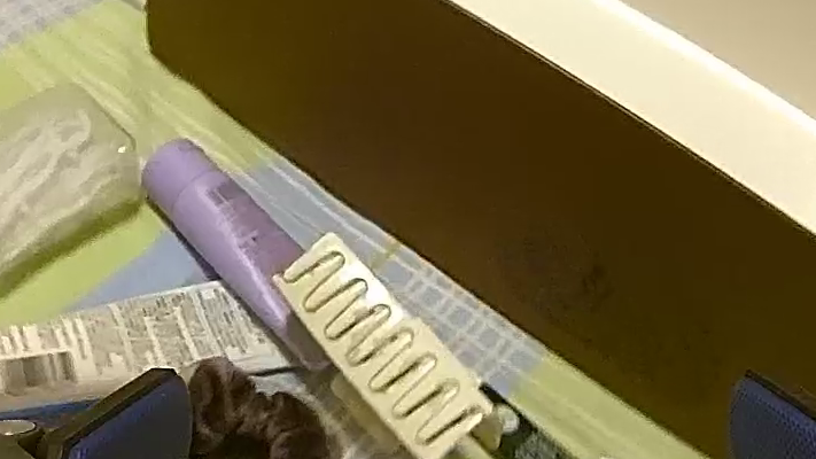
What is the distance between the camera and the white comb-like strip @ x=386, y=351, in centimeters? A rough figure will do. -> 26 cm
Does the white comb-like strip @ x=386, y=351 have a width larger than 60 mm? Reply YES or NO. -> NO
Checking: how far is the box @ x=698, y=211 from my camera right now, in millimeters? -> 253 mm
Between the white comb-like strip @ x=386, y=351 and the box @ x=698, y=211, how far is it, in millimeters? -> 105 mm
